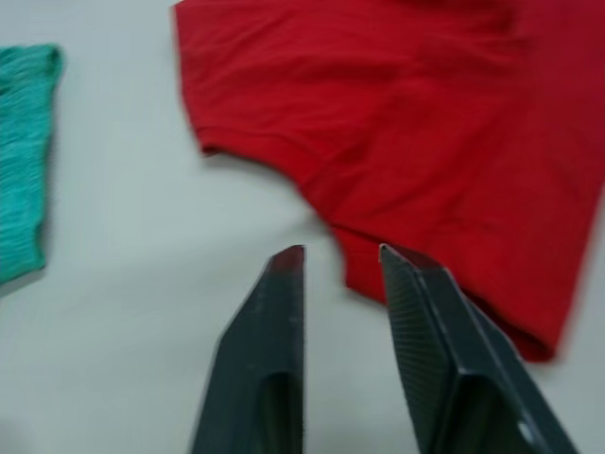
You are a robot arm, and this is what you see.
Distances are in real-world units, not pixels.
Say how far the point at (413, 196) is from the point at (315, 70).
Best guess: 104 mm.
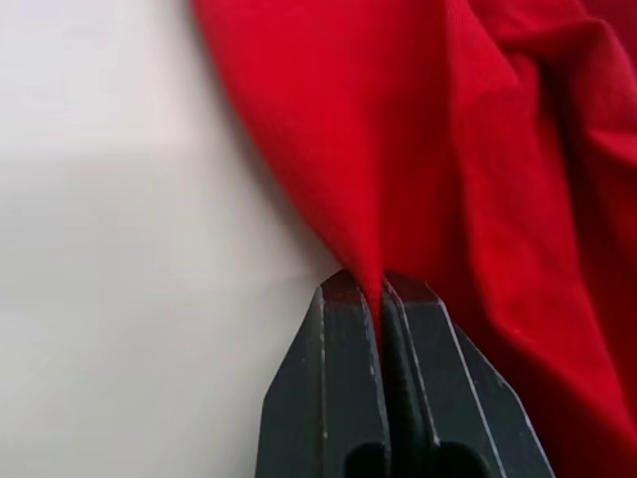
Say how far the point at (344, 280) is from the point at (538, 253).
Best guess: 41 mm.
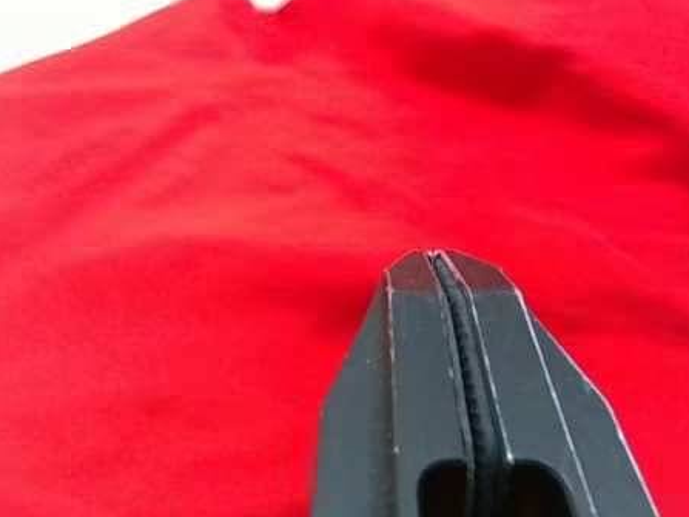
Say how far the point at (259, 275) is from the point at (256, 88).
Best guess: 81 mm.
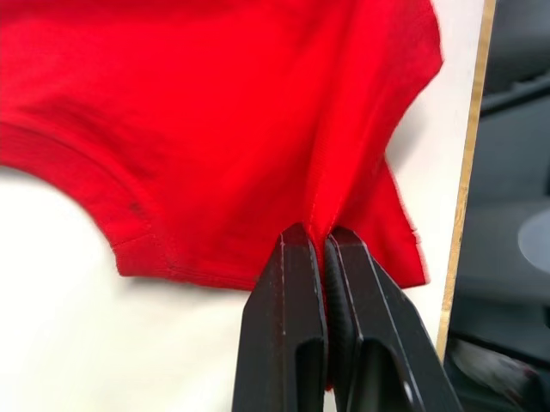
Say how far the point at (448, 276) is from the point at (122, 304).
Best guess: 138 mm.
